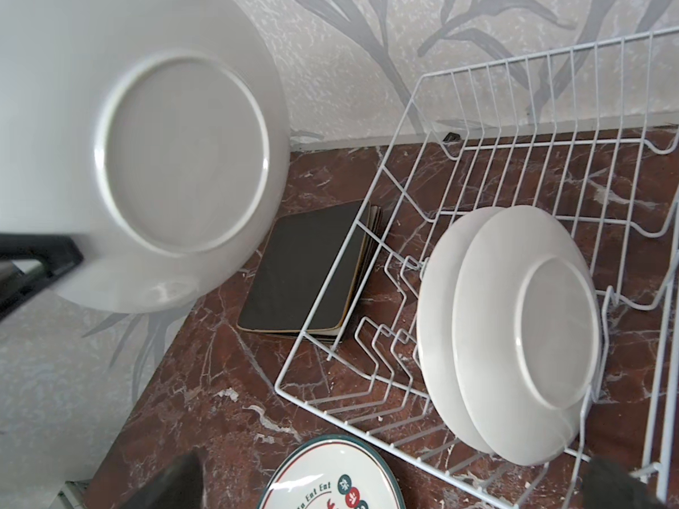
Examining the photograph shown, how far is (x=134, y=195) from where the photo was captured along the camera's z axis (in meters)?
0.226

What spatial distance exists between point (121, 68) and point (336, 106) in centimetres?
59.3

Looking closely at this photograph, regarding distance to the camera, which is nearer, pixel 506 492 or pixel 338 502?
pixel 506 492

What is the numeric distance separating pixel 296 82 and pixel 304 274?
376 mm

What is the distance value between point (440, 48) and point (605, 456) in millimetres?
514

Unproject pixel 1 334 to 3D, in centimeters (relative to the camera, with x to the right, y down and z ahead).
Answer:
(-51.1, 11.5, 65.9)

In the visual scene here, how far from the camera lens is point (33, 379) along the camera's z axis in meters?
0.692

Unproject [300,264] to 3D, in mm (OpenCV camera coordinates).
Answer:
(-57, 15, 613)

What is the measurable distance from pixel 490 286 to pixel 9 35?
28.4cm

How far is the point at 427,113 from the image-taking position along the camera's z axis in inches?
25.74

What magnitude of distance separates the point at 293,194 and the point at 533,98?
18.72 inches

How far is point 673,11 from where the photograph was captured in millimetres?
370

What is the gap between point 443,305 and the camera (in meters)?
0.279

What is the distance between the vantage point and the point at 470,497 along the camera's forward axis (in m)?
0.359

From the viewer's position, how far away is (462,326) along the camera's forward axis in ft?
0.859

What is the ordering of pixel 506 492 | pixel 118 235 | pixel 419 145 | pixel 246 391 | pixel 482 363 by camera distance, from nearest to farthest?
pixel 118 235
pixel 482 363
pixel 506 492
pixel 246 391
pixel 419 145

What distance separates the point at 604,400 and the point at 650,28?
38.7 cm

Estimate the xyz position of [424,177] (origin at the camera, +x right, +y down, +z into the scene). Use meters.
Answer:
(0.140, -0.117, 0.614)

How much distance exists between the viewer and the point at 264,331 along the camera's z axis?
0.585 meters

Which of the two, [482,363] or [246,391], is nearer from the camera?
[482,363]

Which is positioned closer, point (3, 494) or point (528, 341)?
point (528, 341)

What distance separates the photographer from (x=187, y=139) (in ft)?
0.776

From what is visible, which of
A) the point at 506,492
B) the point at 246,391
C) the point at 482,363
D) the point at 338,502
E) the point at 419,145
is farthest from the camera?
the point at 419,145
